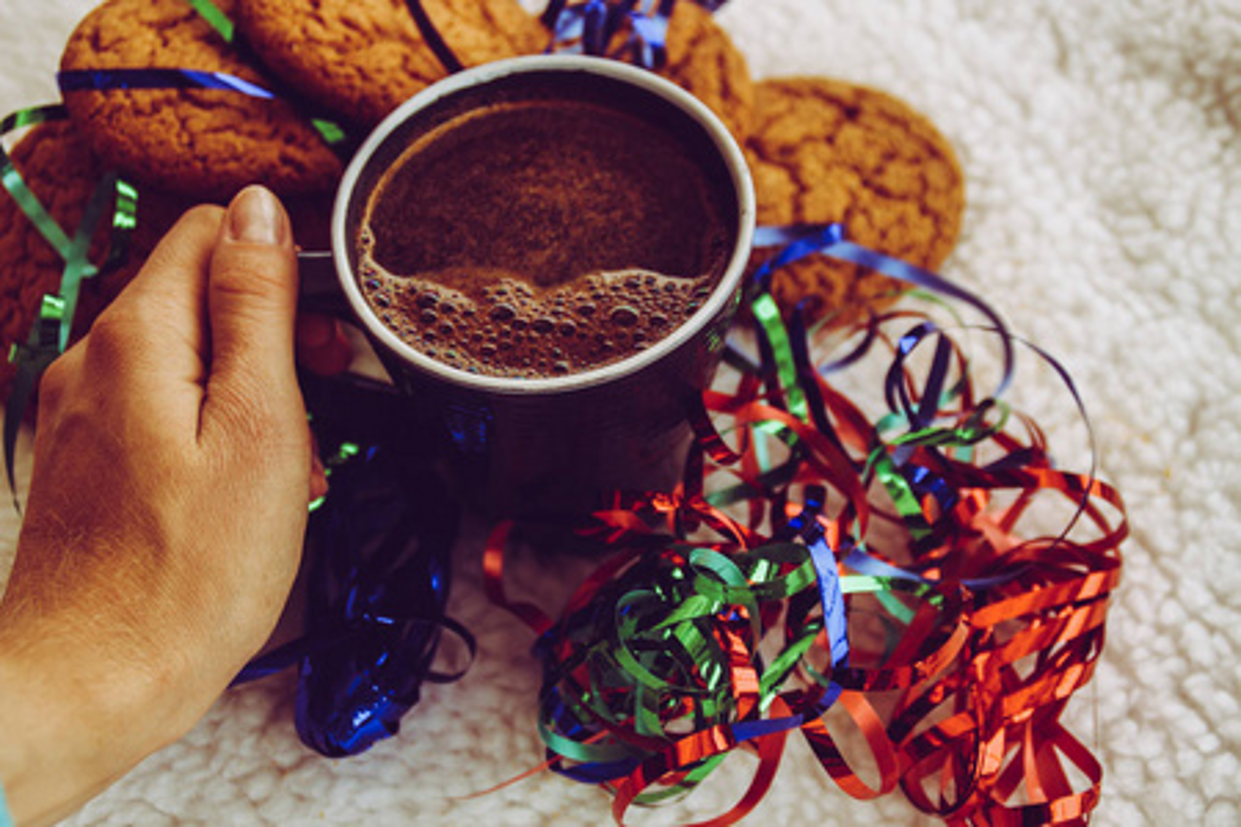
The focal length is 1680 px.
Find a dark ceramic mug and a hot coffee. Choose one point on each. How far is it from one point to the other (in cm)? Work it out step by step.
Dark ceramic mug: pixel (586, 403), depth ≈ 31.4 cm
Hot coffee: pixel (547, 230), depth ≈ 34.0 cm
Gap in the image plane ≈ 3.6 cm
Depth gap = 34.0 − 31.4 = 2.6 cm
Total distance = √(gap in the image plane² + depth gap²) = √(3.6² + 2.6²) = 4.4 cm
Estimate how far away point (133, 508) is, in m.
0.315
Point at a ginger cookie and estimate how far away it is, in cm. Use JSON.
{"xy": [853, 186], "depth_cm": 40.6}
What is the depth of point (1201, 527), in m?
0.398
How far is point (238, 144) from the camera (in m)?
0.361
